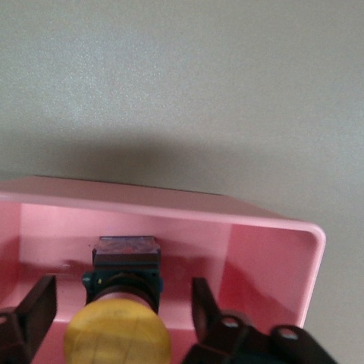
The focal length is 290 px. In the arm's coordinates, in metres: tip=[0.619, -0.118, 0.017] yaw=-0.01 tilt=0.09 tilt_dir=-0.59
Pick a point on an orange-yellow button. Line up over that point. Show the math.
Orange-yellow button: pixel (118, 334)
Going straight down, the gripper lands at: (124, 272)
Offset right in the picture ≈ -0.004 m
Offset up in the picture ≈ 0.017 m (measured parallel to the ground, though from here the point appears below the landing spot)
Picture right, in the arm's axes = (cos(yaw), sin(yaw)) = (cos(-0.01), sin(-0.01)) = (1.000, -0.010)
Picture up, in the arm's axes = (-sin(yaw), cos(yaw)) = (0.010, 1.000)
Move = offset right × picture right + offset up × picture up = -0.004 × (1.000, -0.010) + 0.017 × (0.010, 1.000) = (-0.004, 0.017) m
Target = tip + move = (0.619, -0.118) + (-0.004, 0.017) = (0.615, -0.101) m
Length of the move = √((-0.004)² + 0.017²) = 0.017 m
Lined up to begin with (within 0.02 m)? 0.017 < 0.02, so yes
